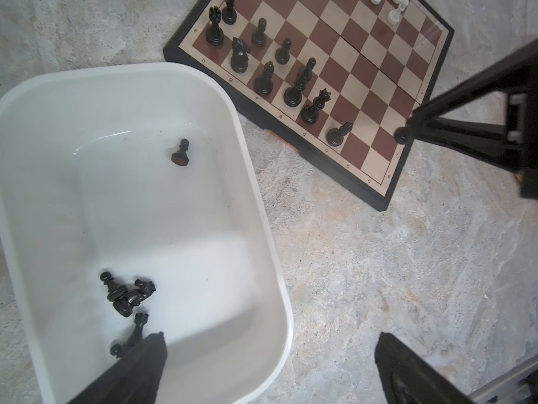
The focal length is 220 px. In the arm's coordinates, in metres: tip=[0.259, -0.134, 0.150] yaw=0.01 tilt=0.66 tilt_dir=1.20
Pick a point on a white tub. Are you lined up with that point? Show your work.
White tub: pixel (263, 216)
Where the gripper would land if lowered straight down: (230, 288)
Error right in the image ≈ 0.017 m
Error up in the image ≈ 0.061 m
Image right, in the arm's axes = (cos(yaw), sin(yaw)) = (cos(0.01), sin(0.01)) = (1.000, 0.010)
Image up, in the arm's axes = (-sin(yaw), cos(yaw)) = (-0.010, 1.000)
Move = error right × image right + error up × image up = 0.017 × (1.000, 0.010) + 0.061 × (-0.010, 1.000) = (0.016, 0.061) m
Goal = tip + move = (0.259, -0.134) + (0.016, 0.061) = (0.275, -0.073) m
Length of the move = √(0.016² + 0.061²) = 0.063 m
Lined up (within 0.02 m)? 0.063 ≥ 0.02, so no
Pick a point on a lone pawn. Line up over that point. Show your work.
Lone pawn: pixel (180, 156)
Where the gripper would land if lowered straight down: (230, 288)
Error right in the image ≈ -0.053 m
Error up in the image ≈ 0.123 m
Image right, in the arm's axes = (cos(yaw), sin(yaw)) = (cos(0.01), sin(0.01)) = (1.000, 0.010)
Image up, in the arm's axes = (-sin(yaw), cos(yaw)) = (-0.010, 1.000)
Move = error right × image right + error up × image up = -0.053 × (1.000, 0.010) + 0.123 × (-0.010, 1.000) = (-0.054, 0.122) m
Goal = tip + move = (0.259, -0.134) + (-0.054, 0.122) = (0.205, -0.012) m
Length of the move = √((-0.054)² + 0.122²) = 0.133 m
Lined up before moving (within 0.02 m)? 0.133 ≥ 0.02, so no
